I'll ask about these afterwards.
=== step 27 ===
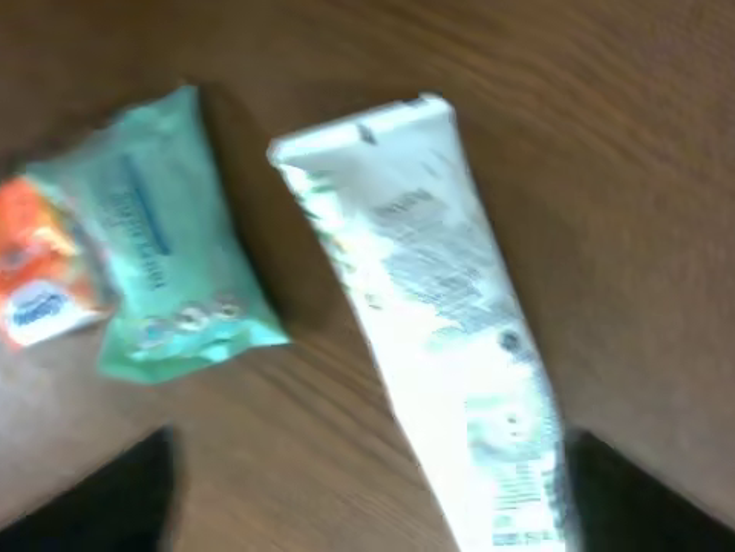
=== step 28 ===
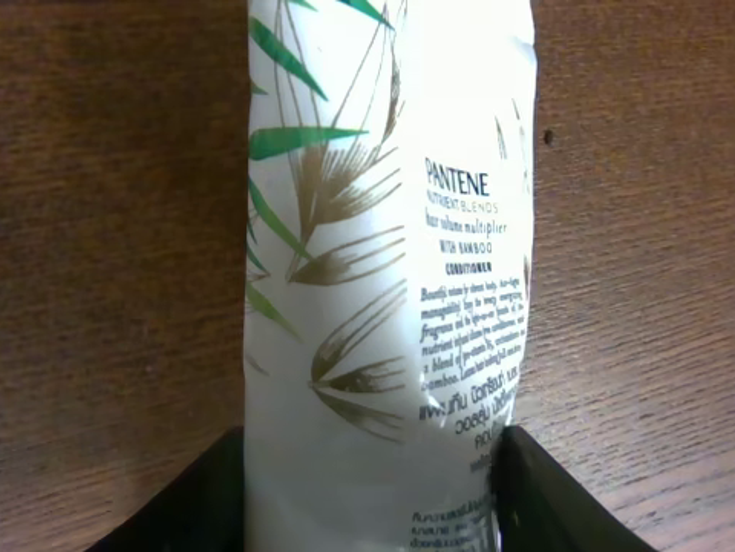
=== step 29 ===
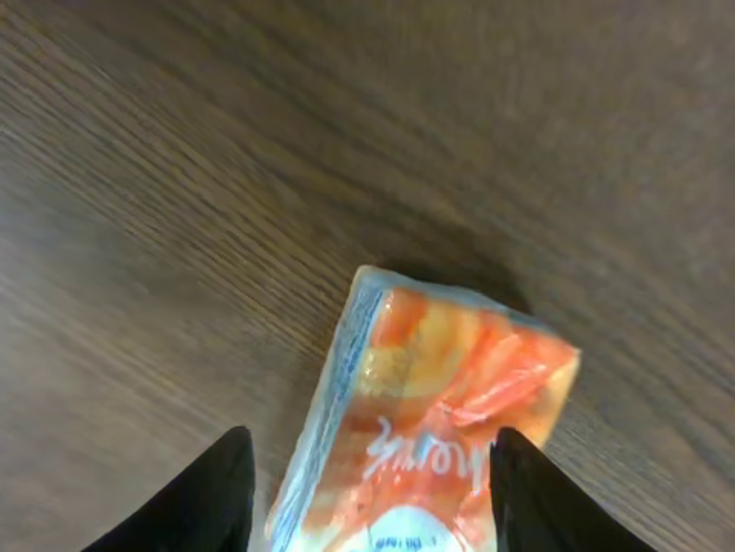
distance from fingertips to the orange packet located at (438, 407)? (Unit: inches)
0.8 in.
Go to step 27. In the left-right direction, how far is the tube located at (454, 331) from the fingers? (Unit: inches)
1.3 in right.
